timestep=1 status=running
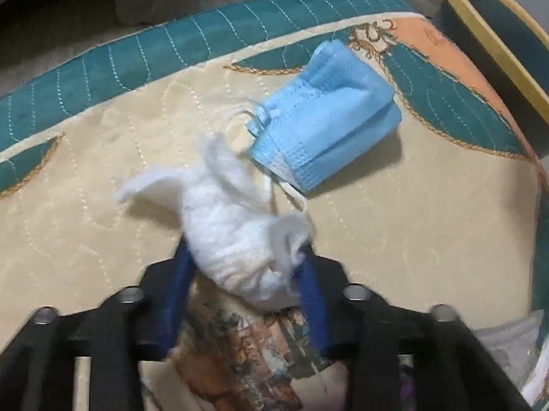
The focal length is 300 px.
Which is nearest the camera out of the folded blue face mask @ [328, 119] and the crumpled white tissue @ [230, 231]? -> It looks like the crumpled white tissue is nearer.
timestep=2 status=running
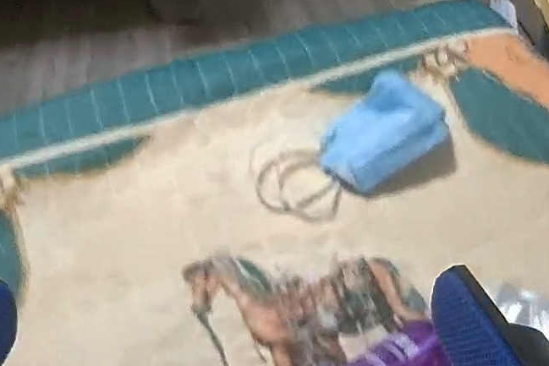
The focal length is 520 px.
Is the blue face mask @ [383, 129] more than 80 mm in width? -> No.
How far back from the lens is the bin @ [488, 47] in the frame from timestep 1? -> Looks like 167 mm.
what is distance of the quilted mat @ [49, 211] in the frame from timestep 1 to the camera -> Its depth is about 128 mm.
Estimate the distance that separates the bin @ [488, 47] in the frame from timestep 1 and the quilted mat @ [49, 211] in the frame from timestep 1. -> I'd say 317 mm.
